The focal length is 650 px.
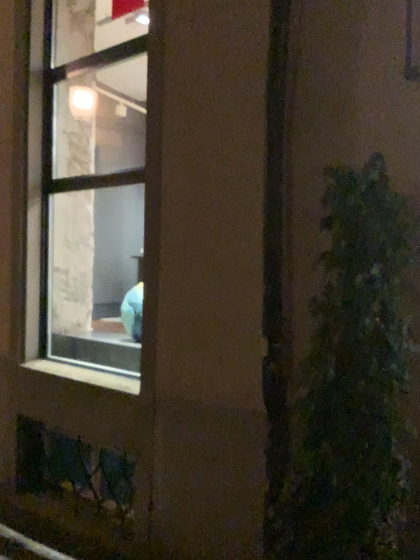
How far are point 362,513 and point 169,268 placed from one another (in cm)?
187

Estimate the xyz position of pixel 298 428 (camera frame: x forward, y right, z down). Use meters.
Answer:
(2.62, 0.36, 0.60)

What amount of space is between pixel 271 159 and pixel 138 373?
60.2 inches

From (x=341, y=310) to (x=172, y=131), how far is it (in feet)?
5.73

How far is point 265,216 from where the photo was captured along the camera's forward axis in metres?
3.40

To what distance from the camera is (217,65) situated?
359cm

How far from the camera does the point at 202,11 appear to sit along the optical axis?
12.1 ft

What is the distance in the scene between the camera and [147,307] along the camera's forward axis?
3.87 m

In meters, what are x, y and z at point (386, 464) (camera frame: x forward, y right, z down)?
(2.45, 0.68, 0.71)

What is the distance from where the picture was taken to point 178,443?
147 inches

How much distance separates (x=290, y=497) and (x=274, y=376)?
774 millimetres

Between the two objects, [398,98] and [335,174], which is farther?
[398,98]

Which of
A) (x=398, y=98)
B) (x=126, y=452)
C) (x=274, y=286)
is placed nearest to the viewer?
(x=398, y=98)

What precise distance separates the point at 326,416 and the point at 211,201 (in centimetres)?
149

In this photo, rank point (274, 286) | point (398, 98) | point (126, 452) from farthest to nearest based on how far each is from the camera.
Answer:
point (126, 452) → point (274, 286) → point (398, 98)

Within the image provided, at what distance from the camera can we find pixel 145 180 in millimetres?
3981

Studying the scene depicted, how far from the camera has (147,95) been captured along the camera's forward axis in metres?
3.93

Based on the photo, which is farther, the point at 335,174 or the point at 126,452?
the point at 126,452

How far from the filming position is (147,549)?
3.92 meters

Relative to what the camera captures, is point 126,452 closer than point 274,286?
No

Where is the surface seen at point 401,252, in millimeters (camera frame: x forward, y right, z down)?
(2527, 753, -106)

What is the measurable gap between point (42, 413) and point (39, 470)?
450 mm

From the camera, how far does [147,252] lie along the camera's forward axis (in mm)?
3909
